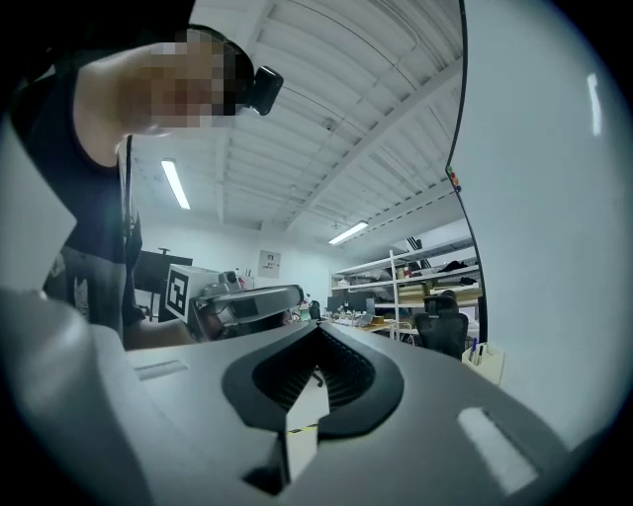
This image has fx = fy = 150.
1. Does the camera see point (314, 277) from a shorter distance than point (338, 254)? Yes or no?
Yes
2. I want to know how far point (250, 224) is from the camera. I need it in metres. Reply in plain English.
3.31 metres from the camera.
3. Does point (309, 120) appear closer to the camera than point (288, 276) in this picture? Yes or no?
Yes
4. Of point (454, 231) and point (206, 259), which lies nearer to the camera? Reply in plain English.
Point (206, 259), it seems.
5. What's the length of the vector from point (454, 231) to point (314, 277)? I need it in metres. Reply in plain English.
~4.31 metres
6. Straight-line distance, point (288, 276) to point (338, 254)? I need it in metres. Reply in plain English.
My estimate is 1.71 metres.
